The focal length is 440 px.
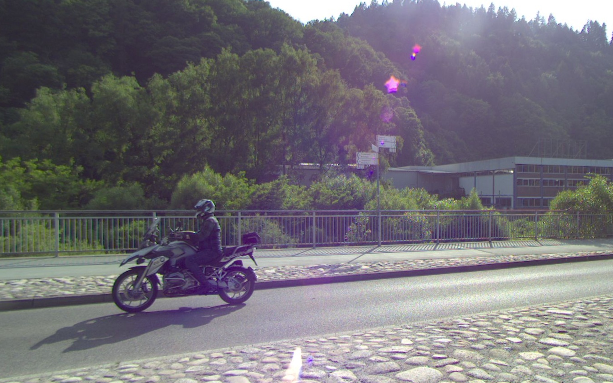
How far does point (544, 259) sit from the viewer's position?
40.5ft

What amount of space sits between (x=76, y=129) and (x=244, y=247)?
70.2 meters

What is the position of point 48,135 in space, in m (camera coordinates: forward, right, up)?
(65.53, -34.97, 7.36)

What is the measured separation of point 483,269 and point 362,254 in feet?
11.4

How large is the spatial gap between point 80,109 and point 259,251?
2806 inches

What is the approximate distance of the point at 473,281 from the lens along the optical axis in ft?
30.5

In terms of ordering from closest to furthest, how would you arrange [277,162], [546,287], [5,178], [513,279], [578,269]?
[546,287] < [513,279] < [578,269] < [5,178] < [277,162]

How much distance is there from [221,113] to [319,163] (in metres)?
17.7

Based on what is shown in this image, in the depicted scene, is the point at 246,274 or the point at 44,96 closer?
the point at 246,274

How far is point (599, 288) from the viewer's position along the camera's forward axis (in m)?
8.00

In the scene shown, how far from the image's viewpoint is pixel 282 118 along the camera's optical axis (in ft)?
248

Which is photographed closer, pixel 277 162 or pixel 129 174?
pixel 129 174

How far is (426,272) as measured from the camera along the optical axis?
10535 millimetres

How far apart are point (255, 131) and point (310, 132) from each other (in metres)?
9.25

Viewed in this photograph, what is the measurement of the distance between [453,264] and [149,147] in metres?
64.5

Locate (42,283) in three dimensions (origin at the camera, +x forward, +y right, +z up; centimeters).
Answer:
(870, -477, -162)

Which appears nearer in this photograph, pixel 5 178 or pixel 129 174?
pixel 5 178

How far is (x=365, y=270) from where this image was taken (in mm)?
10054

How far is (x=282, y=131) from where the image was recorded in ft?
253

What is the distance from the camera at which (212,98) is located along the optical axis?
240 feet

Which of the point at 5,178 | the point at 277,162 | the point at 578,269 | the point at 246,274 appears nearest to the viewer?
the point at 246,274

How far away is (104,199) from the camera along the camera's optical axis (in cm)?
4200

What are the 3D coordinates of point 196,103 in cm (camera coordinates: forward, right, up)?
(7269, -1695, 1324)
